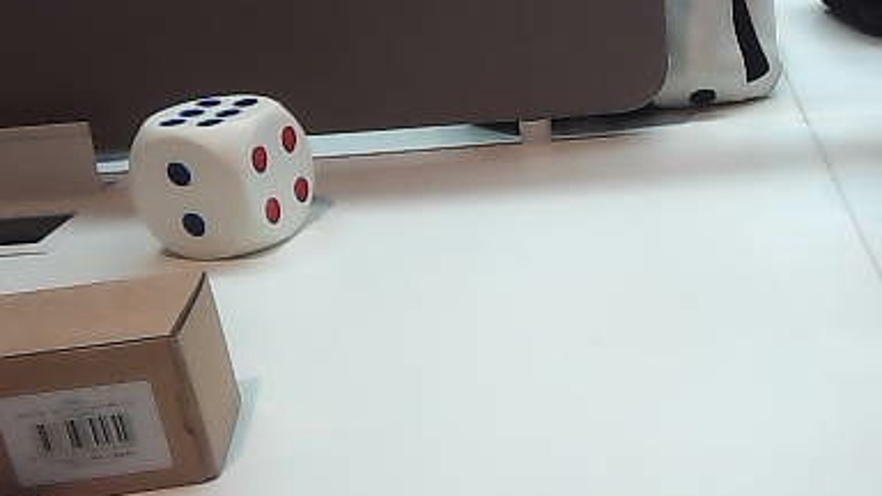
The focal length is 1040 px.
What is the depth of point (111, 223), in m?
0.712
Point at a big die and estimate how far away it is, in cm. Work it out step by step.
Location: (226, 175)
Opposite edges: (129, 189), (313, 166)
Size in pixels = √((313 - 129)² + (189 - 166)²) = 185 px
Physical size ≈ 11.1 cm
Distance = focal length × physical size / size in pixels = 1040 × 11.1 / 185 = 62.4 cm
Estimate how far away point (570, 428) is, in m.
0.432
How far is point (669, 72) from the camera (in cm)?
77.6
